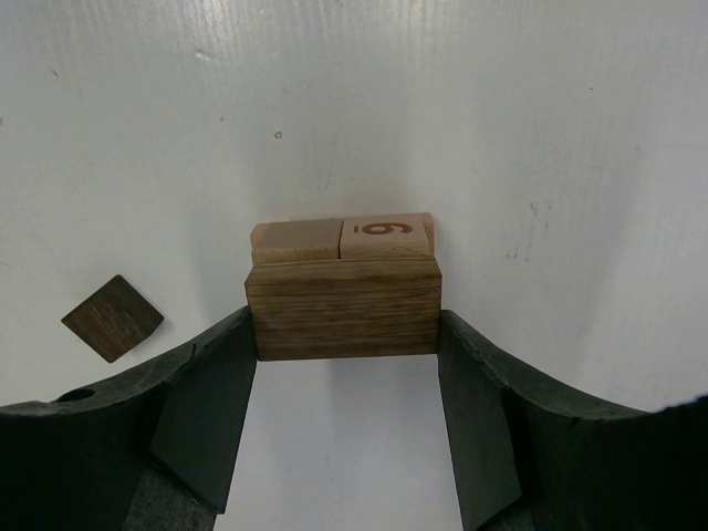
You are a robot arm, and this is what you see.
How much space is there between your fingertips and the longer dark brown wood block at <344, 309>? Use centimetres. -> Roughly 1.5 cm.
